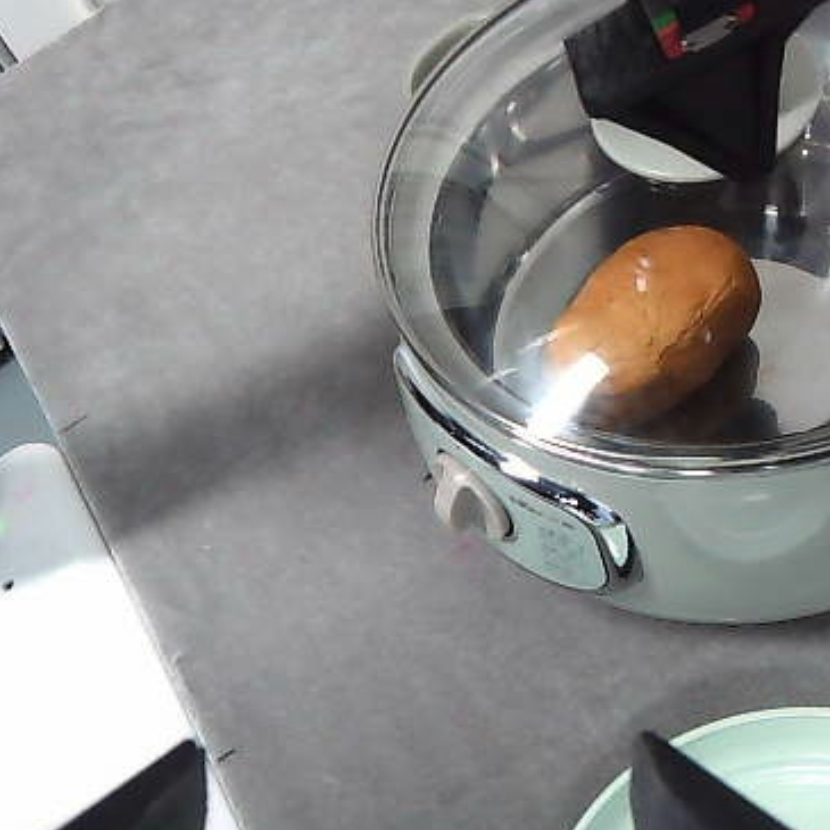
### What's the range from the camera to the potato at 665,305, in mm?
Approximately 375 mm.

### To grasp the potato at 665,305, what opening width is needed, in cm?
7.3 cm or so.

